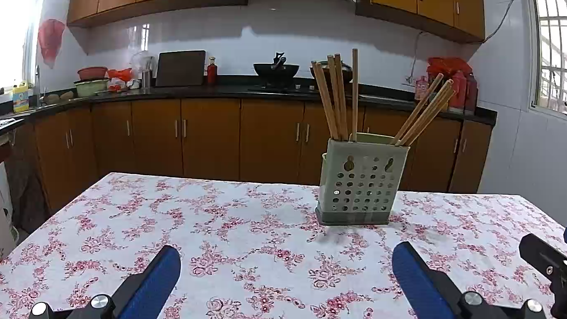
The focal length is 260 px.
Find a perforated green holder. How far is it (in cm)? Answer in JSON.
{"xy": [360, 179], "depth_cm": 37.8}
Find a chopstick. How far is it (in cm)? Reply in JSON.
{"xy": [318, 70], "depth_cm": 28.4}
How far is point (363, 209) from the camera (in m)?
0.402
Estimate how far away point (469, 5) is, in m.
1.345
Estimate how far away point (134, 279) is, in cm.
8.0
